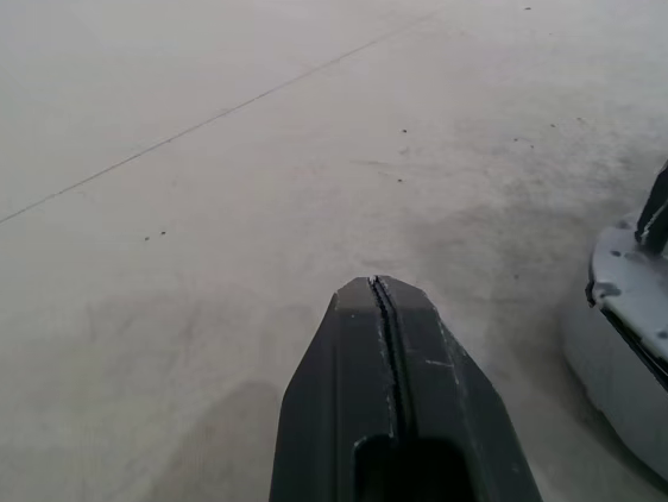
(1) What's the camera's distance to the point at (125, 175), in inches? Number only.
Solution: 7.9
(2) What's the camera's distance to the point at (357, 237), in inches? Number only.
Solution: 6.8
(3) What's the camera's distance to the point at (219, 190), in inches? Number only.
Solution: 7.6
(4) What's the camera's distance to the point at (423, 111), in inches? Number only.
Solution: 10.0
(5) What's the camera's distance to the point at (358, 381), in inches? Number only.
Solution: 2.5
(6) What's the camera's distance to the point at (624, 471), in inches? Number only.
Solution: 4.1
